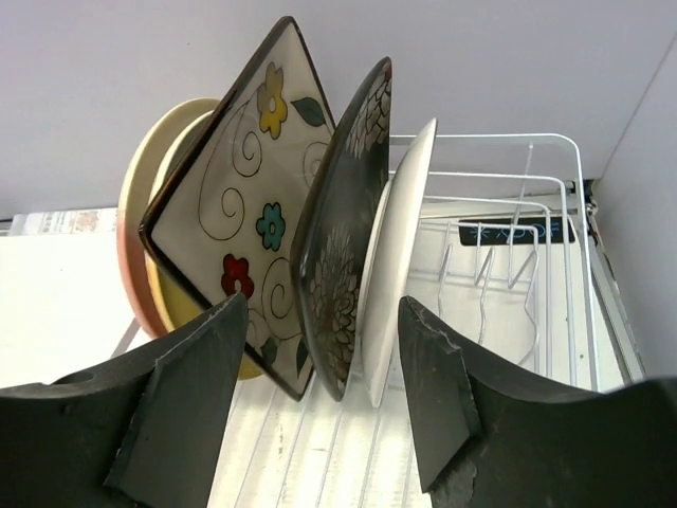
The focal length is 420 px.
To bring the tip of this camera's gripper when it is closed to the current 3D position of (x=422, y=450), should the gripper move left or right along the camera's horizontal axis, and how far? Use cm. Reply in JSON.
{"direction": "right", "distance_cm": 2.9}

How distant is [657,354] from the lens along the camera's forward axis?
35.4 centimetres

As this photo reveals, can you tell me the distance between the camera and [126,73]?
1.237 feet

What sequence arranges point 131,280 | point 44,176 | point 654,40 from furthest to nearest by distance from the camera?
point 44,176
point 654,40
point 131,280

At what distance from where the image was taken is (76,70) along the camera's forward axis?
37.6 centimetres

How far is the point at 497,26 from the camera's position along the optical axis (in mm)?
328

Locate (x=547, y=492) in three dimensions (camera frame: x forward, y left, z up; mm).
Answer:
(52, -27, -30)

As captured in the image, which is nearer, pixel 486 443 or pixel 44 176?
pixel 486 443

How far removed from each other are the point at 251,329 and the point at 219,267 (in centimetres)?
5.0

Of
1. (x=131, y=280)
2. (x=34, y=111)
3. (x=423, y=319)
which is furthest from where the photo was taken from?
(x=34, y=111)

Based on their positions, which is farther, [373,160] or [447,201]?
[447,201]

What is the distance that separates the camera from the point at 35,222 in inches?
21.47

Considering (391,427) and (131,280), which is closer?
(131,280)

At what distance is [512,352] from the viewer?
0.357m

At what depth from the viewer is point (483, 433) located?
0.065 meters

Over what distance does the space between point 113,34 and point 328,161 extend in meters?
0.267

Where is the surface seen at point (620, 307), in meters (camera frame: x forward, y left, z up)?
(0.384, -0.263, -0.044)

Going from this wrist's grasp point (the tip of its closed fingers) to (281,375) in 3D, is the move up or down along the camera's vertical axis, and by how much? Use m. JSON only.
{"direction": "down", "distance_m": 0.067}

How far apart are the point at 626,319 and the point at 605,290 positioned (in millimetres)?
31

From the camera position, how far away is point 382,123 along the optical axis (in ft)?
0.990

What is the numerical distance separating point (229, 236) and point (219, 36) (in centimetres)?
20.0

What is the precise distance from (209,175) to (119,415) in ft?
0.592

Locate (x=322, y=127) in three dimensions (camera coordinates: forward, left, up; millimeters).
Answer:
(354, 14, 113)

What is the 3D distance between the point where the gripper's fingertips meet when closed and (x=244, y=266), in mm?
130

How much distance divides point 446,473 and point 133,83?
0.425 meters

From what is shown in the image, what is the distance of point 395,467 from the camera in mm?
320

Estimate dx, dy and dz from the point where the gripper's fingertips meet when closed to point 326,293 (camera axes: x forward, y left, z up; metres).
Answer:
(0.082, 0.001, -0.002)
